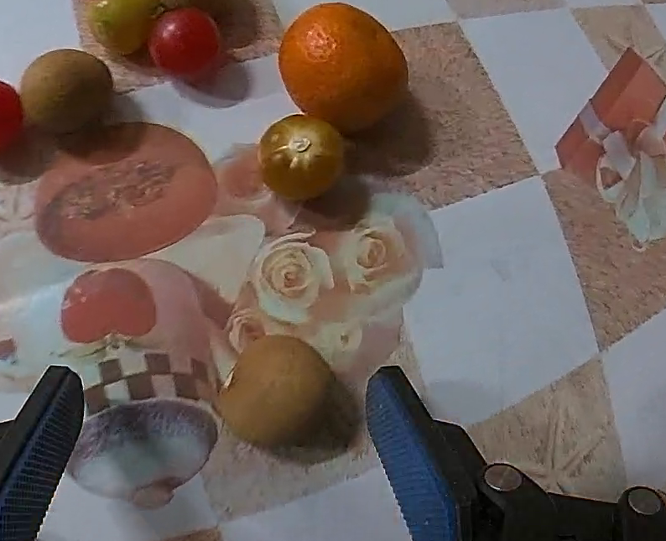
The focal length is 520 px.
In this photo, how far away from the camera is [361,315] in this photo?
0.145 m

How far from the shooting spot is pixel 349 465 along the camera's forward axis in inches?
5.36

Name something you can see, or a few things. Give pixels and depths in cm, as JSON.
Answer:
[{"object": "patterned table", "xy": [512, 253], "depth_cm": 15.9}, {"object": "kiwi", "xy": [275, 389], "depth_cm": 11.4}]

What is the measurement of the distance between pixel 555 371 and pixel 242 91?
13.3 cm

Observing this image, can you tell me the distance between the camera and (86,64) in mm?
122

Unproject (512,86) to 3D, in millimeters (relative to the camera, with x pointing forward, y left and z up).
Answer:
(174, -68, 65)

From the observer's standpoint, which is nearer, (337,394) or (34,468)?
(34,468)

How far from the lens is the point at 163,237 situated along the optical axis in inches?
5.38

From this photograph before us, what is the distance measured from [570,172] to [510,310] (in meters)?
0.058

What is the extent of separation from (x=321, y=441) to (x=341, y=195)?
0.070 metres

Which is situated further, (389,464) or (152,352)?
(152,352)

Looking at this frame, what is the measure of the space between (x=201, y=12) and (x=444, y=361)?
124mm

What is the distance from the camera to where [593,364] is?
0.524 feet

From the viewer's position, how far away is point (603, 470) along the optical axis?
15.4 cm

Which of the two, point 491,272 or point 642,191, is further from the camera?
point 642,191

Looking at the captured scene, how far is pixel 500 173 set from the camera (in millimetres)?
164

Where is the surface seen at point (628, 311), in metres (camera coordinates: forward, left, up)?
(0.167, -0.109, -0.016)

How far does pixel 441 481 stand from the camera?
0.082 meters
